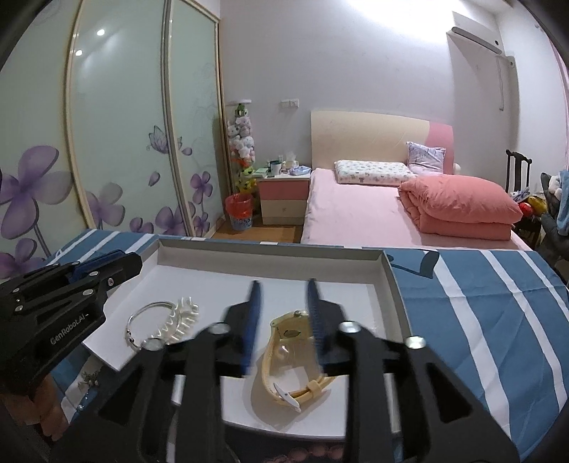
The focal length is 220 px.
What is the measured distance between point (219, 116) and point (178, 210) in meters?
1.079

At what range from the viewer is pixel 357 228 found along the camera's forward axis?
102.6 cm

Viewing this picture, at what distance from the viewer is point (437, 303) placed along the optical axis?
7.96 inches

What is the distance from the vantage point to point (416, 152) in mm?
1661

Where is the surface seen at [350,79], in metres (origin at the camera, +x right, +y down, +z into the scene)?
(0.616, -1.411, 1.622)

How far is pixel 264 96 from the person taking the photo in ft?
6.037

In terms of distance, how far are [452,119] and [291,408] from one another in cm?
256.3

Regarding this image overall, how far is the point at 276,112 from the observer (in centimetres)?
189.9

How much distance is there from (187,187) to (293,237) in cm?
95.1

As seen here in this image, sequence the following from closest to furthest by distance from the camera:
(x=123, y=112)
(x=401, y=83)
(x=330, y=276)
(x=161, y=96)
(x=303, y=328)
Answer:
1. (x=303, y=328)
2. (x=330, y=276)
3. (x=123, y=112)
4. (x=161, y=96)
5. (x=401, y=83)

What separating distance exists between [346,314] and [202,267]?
0.655 ft

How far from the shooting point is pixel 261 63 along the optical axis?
66.07 inches

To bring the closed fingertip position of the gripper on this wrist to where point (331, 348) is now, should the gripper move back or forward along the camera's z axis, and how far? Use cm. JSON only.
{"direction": "back", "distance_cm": 5.7}

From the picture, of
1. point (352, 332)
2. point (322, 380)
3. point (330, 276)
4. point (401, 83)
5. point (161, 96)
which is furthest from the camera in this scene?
point (401, 83)

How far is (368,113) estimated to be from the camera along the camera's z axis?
1.711m

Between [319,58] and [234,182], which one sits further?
[234,182]

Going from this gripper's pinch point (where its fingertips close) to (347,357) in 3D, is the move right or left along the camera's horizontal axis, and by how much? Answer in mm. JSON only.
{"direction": "right", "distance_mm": 21}

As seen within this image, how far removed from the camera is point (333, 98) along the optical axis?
174.3 cm

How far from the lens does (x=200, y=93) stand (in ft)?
5.015

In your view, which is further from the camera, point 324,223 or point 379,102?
point 379,102

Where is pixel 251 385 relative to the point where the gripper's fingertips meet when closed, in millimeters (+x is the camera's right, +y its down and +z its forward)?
(-28, 89, 17)

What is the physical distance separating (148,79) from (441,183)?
5.984 feet

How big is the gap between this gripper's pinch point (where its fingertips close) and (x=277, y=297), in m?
0.119

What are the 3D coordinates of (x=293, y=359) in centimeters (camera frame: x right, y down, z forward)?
(0.8, 10.9, 16.4)

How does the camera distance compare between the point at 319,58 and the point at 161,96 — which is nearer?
the point at 161,96

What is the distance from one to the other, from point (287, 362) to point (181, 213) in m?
1.583

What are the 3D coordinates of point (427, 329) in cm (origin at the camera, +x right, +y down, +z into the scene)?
(14.8, 10.1, 17.5)
